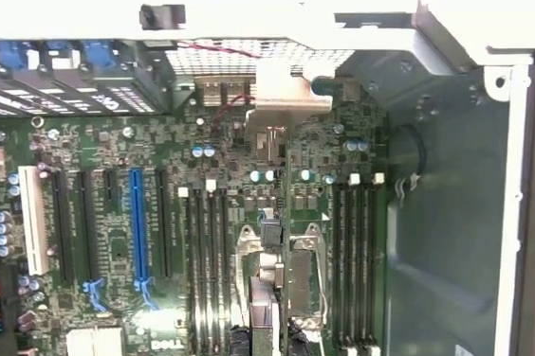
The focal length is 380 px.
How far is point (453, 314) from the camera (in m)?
0.231
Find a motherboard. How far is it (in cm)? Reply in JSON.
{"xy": [149, 206], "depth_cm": 30.5}
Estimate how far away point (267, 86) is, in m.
0.117
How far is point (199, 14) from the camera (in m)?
0.149
